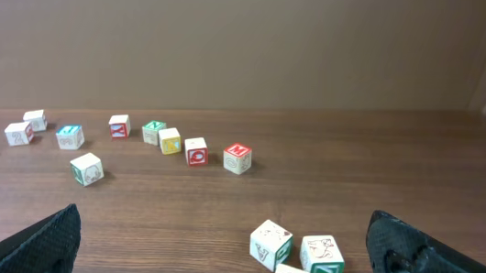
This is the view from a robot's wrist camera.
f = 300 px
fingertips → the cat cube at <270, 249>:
21.3 cm
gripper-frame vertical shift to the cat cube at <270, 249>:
16.1 cm down
